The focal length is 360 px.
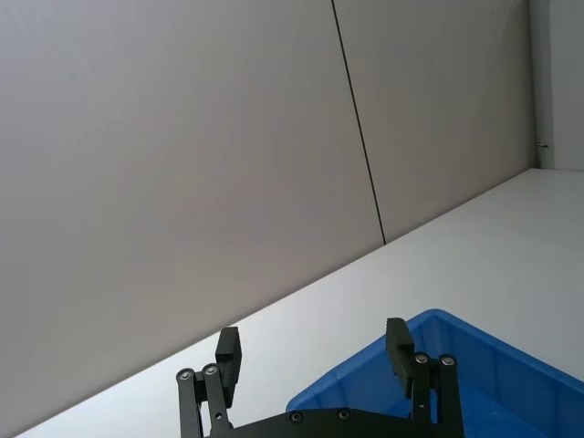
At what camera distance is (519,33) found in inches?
27.20

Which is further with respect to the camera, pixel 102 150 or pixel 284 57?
pixel 284 57

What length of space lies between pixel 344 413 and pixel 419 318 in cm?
23.6

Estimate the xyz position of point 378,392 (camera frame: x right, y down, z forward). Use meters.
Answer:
(0.075, 0.158, 0.316)

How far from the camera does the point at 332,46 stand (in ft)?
1.77

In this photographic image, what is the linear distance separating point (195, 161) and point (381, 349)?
1.067 feet

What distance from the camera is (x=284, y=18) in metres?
0.50

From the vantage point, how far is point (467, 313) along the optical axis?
429 millimetres

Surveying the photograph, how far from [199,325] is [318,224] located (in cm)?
23.6

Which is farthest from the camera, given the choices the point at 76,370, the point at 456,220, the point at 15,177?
the point at 456,220

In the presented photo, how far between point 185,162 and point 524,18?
0.70m

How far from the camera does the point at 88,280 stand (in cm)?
44.1

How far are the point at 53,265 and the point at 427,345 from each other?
424 millimetres

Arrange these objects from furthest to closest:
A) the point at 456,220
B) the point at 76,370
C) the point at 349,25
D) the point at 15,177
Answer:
the point at 456,220, the point at 349,25, the point at 76,370, the point at 15,177

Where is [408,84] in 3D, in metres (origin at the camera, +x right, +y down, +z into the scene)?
(0.196, -0.221, 0.613)

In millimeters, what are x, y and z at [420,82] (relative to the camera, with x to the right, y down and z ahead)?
(220, -228, 621)

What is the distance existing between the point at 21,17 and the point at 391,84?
1.651ft

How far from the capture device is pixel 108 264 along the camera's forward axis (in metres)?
0.45

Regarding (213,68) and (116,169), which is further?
(213,68)

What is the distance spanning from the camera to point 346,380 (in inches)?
11.63

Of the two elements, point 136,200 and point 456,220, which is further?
point 456,220

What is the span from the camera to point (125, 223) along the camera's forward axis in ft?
1.48

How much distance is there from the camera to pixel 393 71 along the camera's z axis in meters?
0.59
